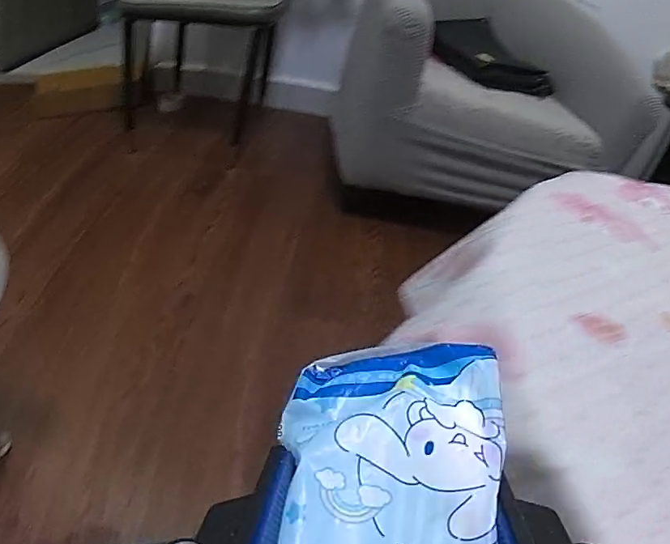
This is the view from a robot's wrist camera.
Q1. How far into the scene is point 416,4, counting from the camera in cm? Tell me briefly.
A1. 84.6 cm.

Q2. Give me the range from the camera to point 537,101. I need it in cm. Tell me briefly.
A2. Somewhere near 114.7 cm.

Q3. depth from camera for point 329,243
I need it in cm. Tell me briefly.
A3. I'd say 109.8 cm.

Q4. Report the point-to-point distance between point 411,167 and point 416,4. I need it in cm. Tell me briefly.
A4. Roughly 36.3 cm.

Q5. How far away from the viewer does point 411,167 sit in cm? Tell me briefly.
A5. Around 107.0 cm.

